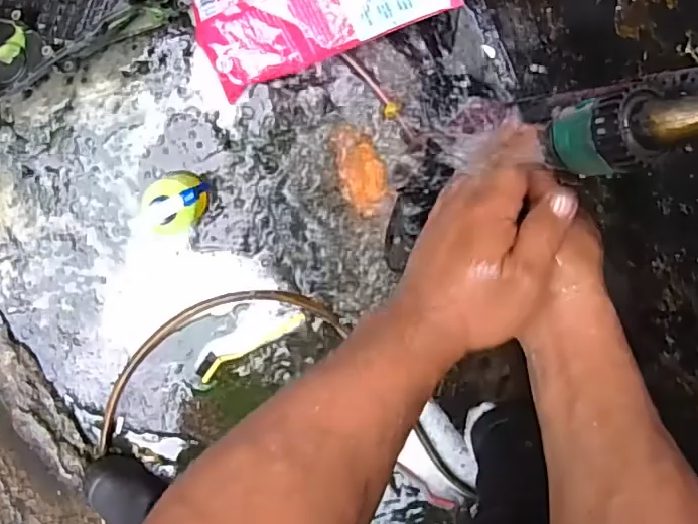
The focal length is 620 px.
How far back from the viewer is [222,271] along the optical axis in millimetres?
824

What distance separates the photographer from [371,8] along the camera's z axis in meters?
0.707

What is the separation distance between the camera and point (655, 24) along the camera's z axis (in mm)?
429

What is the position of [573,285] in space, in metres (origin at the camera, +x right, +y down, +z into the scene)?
(0.138, 0.012, 0.366)

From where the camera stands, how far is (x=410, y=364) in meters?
0.319

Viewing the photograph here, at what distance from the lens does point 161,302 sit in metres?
0.829

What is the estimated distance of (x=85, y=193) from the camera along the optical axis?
2.591 ft

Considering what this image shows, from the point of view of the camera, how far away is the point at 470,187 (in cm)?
36.0

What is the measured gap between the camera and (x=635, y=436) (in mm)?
310

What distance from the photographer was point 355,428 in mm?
302
